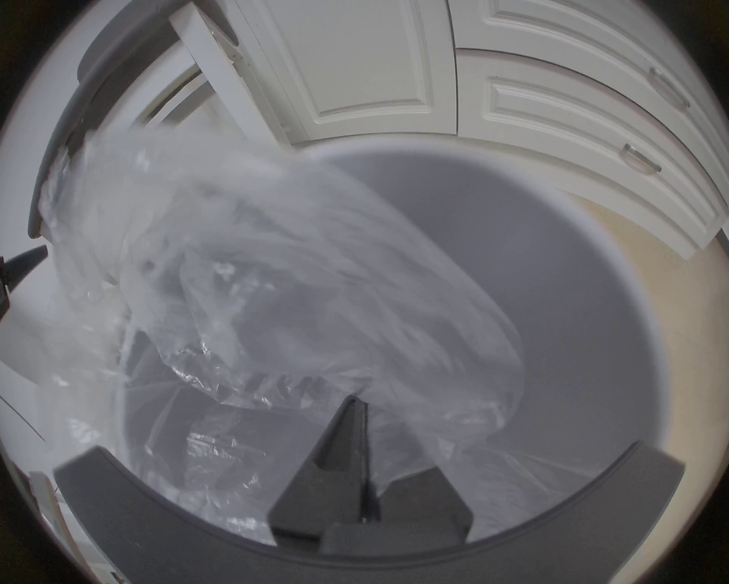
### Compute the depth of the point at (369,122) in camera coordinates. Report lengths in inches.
14.6 inches.

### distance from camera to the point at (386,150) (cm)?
43.7 centimeters.

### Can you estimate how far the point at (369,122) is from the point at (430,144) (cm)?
15.1 centimeters.

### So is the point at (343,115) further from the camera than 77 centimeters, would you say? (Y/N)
N.

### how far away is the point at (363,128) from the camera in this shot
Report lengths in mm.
391 millimeters.

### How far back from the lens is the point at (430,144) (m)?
0.374 meters.

